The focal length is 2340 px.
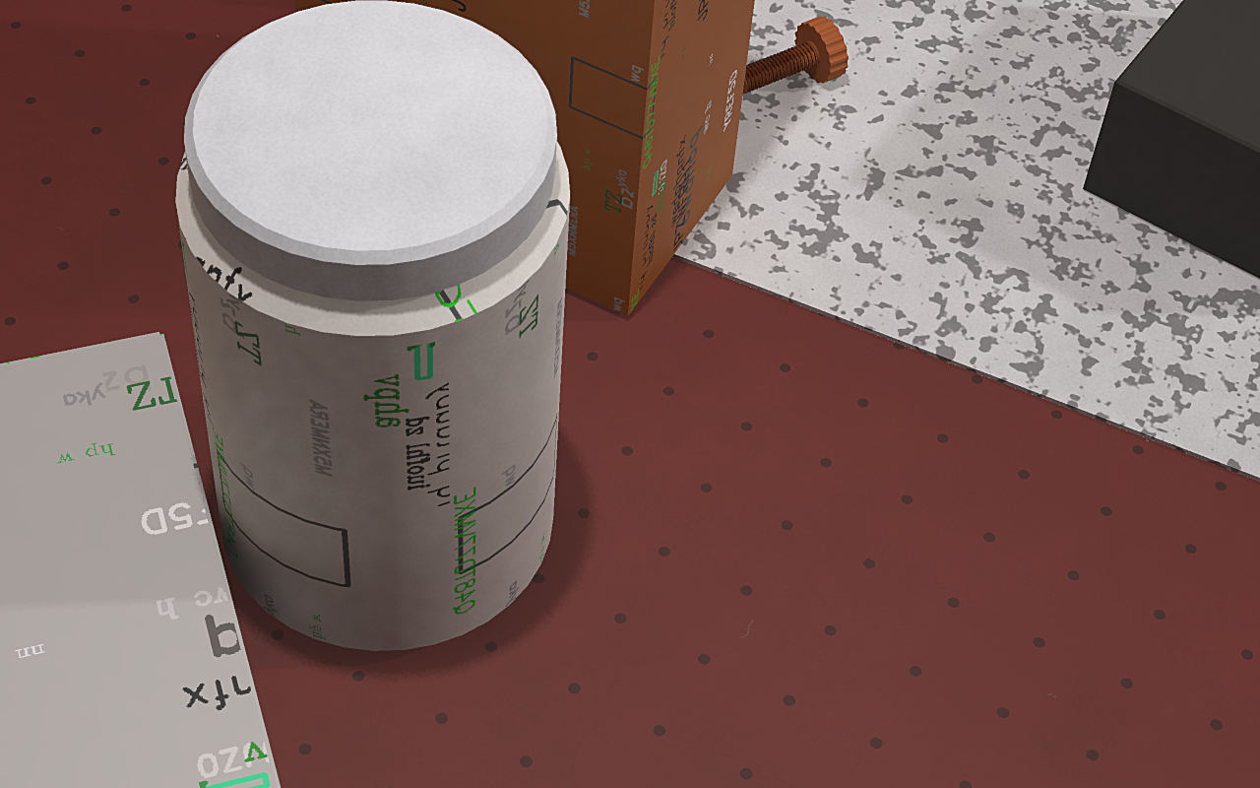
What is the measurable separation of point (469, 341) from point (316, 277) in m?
0.037

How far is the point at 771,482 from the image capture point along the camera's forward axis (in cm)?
61.8

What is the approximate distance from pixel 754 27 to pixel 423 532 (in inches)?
10.00

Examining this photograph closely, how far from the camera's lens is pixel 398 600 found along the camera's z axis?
0.555 m

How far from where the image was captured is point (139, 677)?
1.751 feet

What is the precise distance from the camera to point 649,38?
1.863 feet

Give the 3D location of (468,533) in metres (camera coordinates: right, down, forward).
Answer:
(-0.038, 0.032, 0.544)

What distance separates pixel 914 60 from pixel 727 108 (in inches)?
3.73

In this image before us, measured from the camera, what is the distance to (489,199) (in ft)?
1.566

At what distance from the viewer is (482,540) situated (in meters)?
0.550

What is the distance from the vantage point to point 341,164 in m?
0.481

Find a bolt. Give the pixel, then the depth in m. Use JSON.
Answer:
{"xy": [806, 55], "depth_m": 0.701}

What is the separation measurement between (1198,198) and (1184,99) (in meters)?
0.030

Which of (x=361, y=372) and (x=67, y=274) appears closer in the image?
(x=361, y=372)

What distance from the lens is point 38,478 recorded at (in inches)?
22.32

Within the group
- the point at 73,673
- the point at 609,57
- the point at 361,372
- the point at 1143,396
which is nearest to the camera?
the point at 361,372

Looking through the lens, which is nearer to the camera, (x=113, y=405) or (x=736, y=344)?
(x=113, y=405)

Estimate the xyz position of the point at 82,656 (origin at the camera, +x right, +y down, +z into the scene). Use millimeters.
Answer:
(-125, 60, 536)
